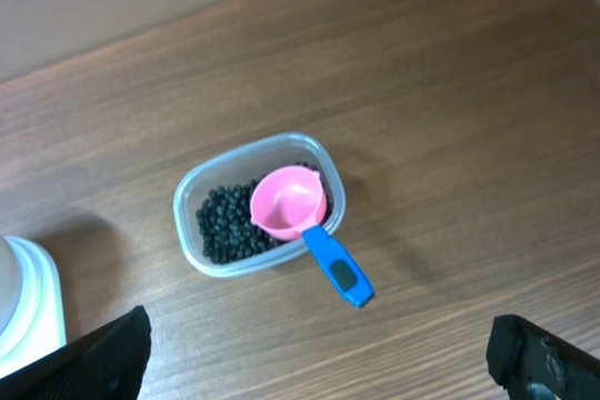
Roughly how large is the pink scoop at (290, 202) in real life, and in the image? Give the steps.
Physical span ≈ 7.8 cm
Endpoints: (250, 202), (326, 202)
Span in the image = 326 - 250 = 76 px
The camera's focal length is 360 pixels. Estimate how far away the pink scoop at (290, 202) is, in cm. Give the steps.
Depth = focal length × physical span / span in the image = 360 × 7.8 / 76 = 36.9 cm
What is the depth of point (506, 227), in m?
0.382
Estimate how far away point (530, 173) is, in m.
0.398
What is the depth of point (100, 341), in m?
0.074
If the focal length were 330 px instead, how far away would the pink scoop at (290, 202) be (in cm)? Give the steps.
Depth = focal length × physical span / span in the image = 330 × 7.8 / 76 = 33.9 cm
